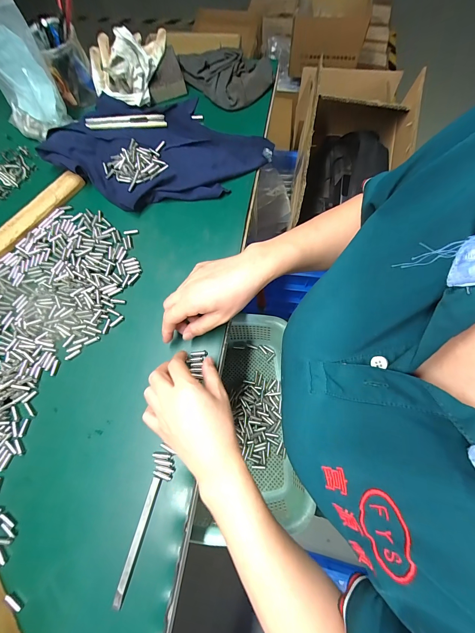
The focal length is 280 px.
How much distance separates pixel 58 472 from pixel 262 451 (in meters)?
0.282

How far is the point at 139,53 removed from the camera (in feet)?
1.527

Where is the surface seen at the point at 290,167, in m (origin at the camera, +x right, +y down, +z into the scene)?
(0.151, -0.425, 0.797)

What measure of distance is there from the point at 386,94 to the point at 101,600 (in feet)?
4.067

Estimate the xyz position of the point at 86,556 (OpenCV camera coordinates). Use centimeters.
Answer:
(-16.5, 26.2, 30.5)

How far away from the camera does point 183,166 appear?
43.7cm

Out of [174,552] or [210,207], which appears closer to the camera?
[174,552]

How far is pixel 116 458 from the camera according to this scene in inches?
13.08

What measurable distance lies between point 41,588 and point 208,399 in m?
0.274

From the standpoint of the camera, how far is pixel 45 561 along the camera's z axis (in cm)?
30.5

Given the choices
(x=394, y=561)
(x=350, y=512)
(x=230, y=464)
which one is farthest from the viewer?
(x=230, y=464)

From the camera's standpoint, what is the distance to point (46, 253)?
1.382 ft

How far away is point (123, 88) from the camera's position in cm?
48.1

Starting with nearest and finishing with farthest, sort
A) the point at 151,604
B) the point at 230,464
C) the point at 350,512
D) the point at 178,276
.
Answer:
the point at 350,512 → the point at 230,464 → the point at 151,604 → the point at 178,276

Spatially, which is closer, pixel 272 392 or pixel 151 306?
pixel 151 306

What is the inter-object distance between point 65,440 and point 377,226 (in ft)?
1.353

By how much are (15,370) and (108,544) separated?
0.787ft

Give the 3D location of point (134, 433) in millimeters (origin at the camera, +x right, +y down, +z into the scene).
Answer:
(-125, 142, 339)

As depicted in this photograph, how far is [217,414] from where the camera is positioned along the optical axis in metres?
0.278

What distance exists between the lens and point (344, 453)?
0.635 feet

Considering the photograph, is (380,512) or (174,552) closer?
(380,512)

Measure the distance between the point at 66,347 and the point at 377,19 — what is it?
2105 mm

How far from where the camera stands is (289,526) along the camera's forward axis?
0.360 meters
